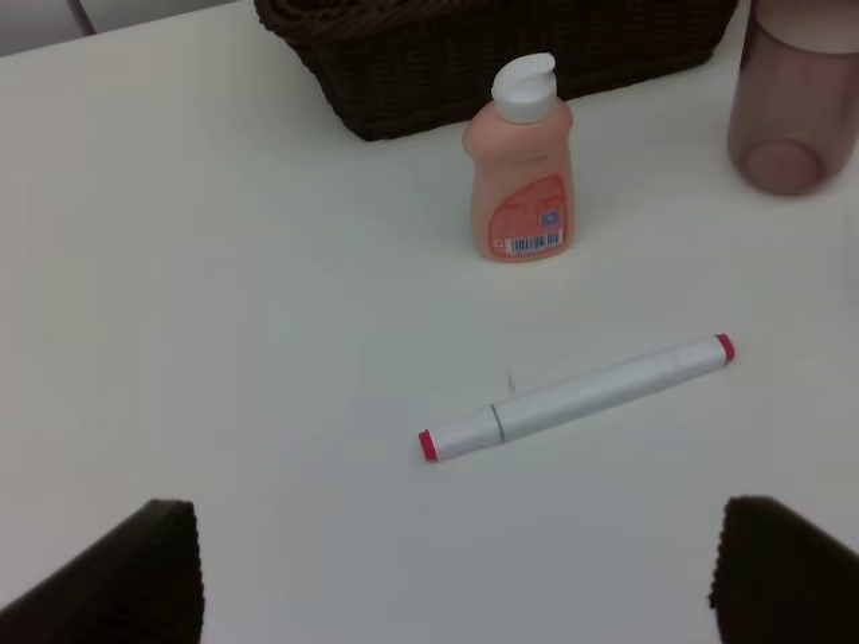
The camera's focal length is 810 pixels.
Measure longest side of the white pink-tipped marker. Measure in centimeters. about 15.6 cm
Edge to edge, how wide is the white pink-tipped marker, in centimeters? about 1.8 cm
How wide is the peach-pink white-capped bottle from the gripper's point of view, in centimeters? about 4.9 cm
Tell me how far into the scene the white pink-tipped marker sits, measured from the camera. Measure in centimeters. about 38.5 cm
Along the viewing direction, how far away is the translucent pinkish cup, in centimeters? about 40.6 cm
